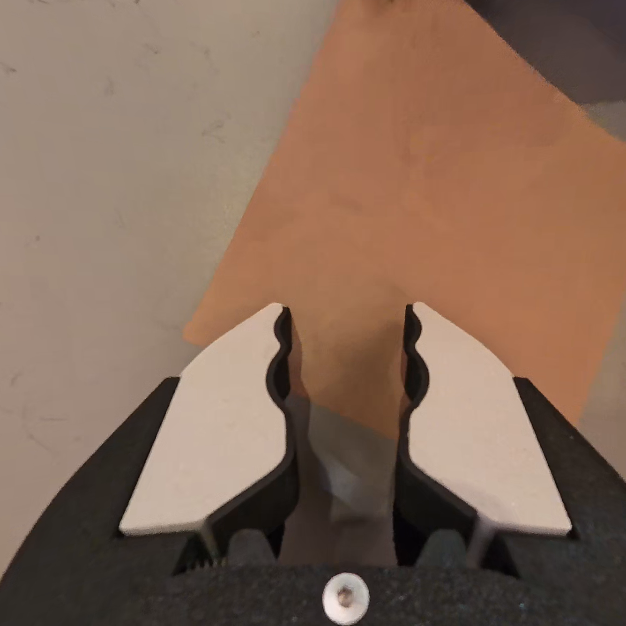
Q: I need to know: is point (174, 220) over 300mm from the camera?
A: No
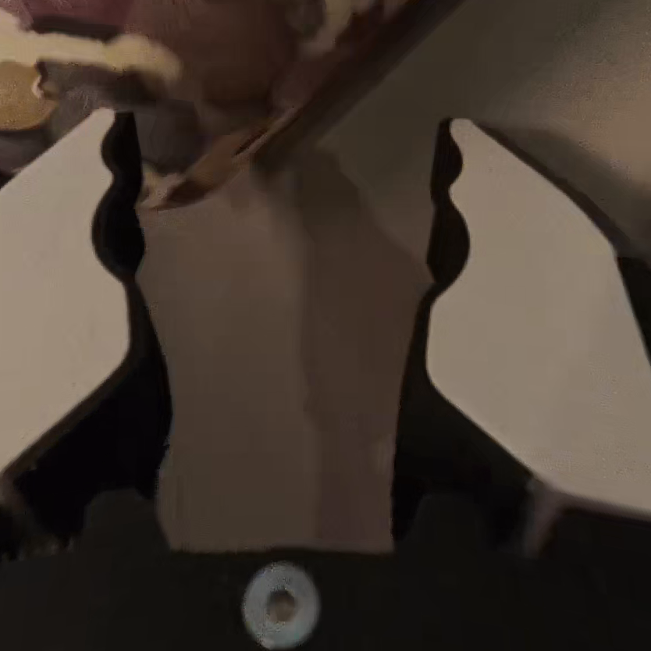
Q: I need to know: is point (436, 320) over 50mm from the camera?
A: Yes
